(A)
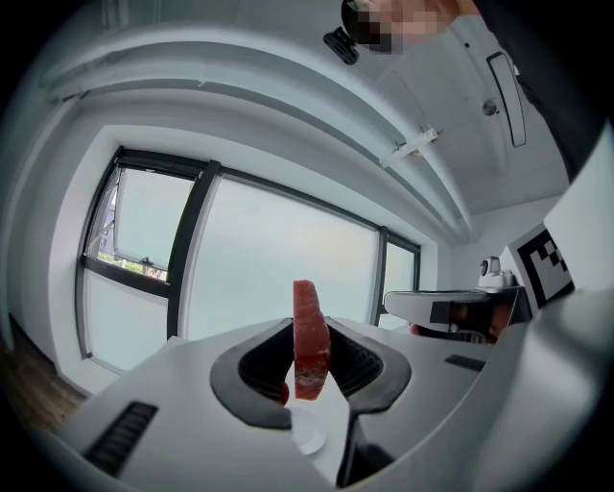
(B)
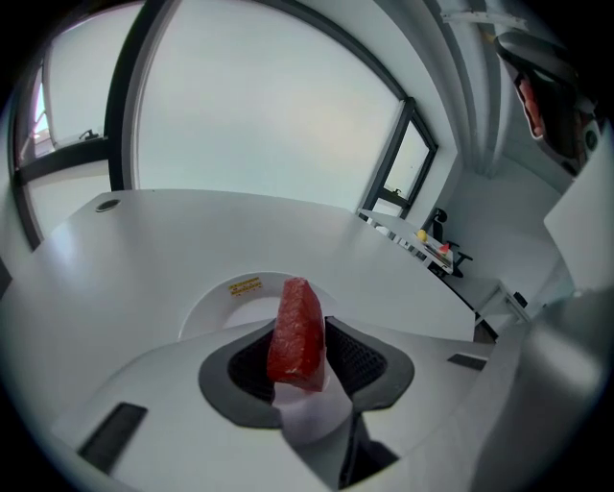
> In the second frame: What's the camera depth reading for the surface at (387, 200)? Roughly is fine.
135 cm, roughly.
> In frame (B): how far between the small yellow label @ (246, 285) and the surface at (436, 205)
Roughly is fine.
I'd say 221 cm.
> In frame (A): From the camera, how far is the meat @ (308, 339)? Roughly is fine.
Close to 7 cm.
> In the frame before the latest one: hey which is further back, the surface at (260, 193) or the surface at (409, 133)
The surface at (260, 193) sits farther back.
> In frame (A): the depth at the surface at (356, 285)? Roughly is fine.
I'd say 133 cm.
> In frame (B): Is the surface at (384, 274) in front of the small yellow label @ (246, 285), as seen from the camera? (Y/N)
N
